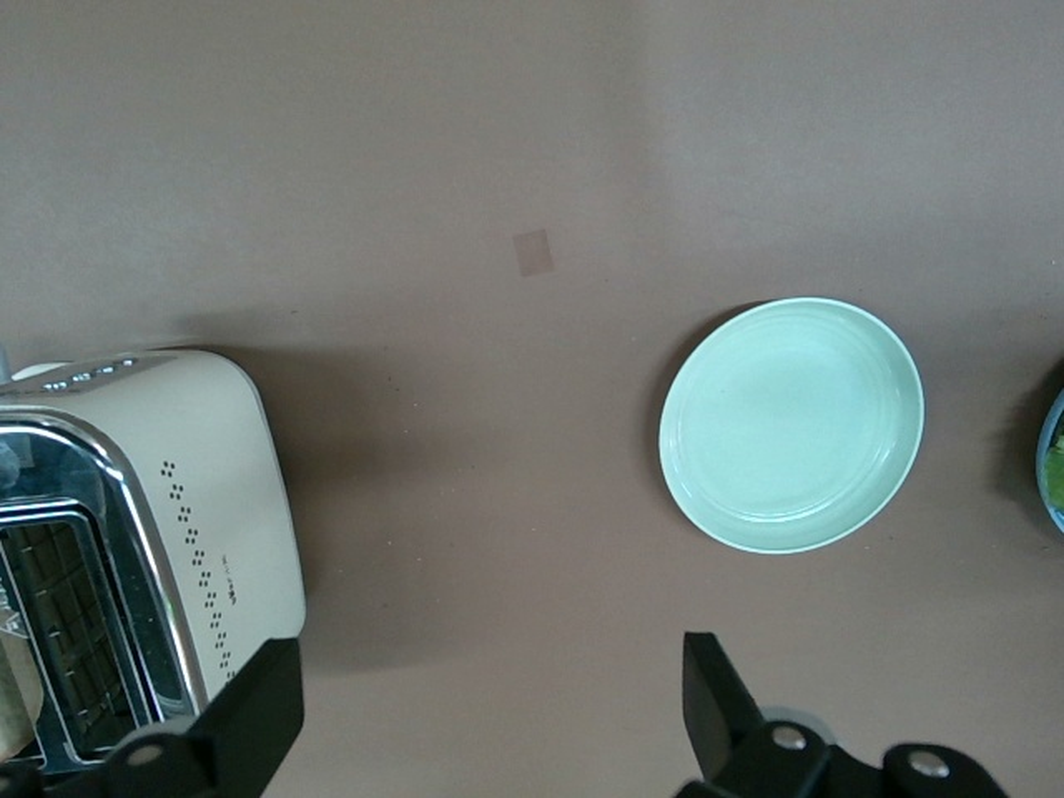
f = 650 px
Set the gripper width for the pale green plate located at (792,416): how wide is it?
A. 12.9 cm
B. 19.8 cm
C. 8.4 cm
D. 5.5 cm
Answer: B. 19.8 cm
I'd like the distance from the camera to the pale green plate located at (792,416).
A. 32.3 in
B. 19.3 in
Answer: B. 19.3 in
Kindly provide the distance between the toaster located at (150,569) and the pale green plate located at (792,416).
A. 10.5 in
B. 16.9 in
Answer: B. 16.9 in
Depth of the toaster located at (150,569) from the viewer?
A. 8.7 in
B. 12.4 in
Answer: B. 12.4 in
